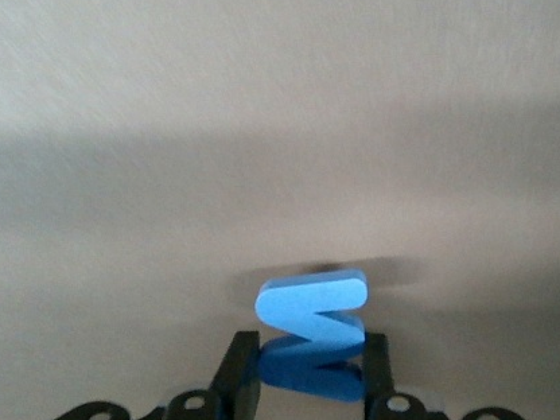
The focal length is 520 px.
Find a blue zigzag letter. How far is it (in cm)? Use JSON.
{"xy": [303, 304], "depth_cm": 14.5}
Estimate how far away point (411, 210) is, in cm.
16.9
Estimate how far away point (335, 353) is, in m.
0.149
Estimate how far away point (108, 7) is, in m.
0.158
